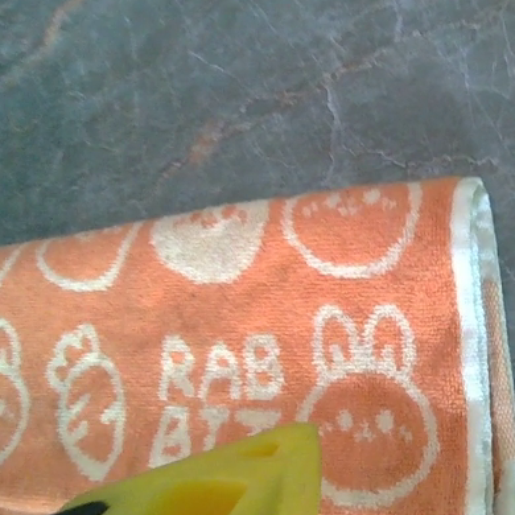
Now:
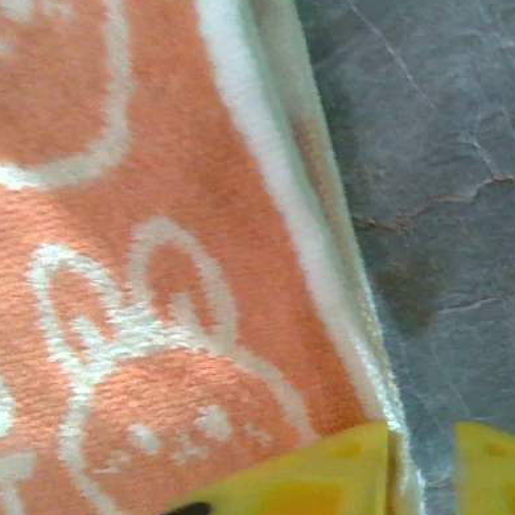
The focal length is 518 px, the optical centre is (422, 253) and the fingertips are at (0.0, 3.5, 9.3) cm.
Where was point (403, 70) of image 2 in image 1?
[514, 281]
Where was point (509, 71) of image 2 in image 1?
out of view
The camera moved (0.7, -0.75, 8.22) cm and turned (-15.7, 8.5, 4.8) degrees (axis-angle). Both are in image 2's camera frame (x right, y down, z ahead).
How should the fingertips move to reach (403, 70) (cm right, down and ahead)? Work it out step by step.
Match in image 1: (514, 281)
Lens distortion: small
Without the rotation = (514, 281) rotated by (15.7, -8.5, -4.8) degrees = (433, 133)
Shift in y = 133 - 70 = 63 px
Pixels from centre = 133 - 253 = -120 px
Depth = (focal length * move down - pixels from centre * move ahead) / shift = (518 * (-0.75) - (-120) * 8.22) / 63 = (-388.5 - (-986.4)) / 63 = 597.9 / 63 = 9.5 cm
Right of the camera = (x - centre x) * depth / focal length = (403 - 422) * 9.5 / 518 = -0.3 cm
Down from the camera = (y - centre y) * depth / focal length = (70 - 253) * 9.5 / 518 = -3.4 cm
From the fingertips = (right, down, depth) - fingertips = (-0.3, -3.4, 9.5) - (0.0, 3.5, 9.3) = (-0.3, -6.9, 0.2) cm
Between the fingers? no
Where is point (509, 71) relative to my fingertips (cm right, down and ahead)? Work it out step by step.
Match in image 1: out of view, so can't triangulate
Depth by eye ≈ 8.8 cm
Right of the camera = (x - centre x) * depth / focal length = (509 - 422) * 8.8 / 518 = 1.5 cm
Down from the camera = (y - centre y) * depth / focal length = (71 - 253) * 8.8 / 518 = -3.1 cm
From the fingertips = (right, down, depth) - fingertips = (1.5, -3.1, 8.8) - (0.0, 3.5, 9.3) = (1.5, -6.6, -0.5) cm
Between the fingers? no
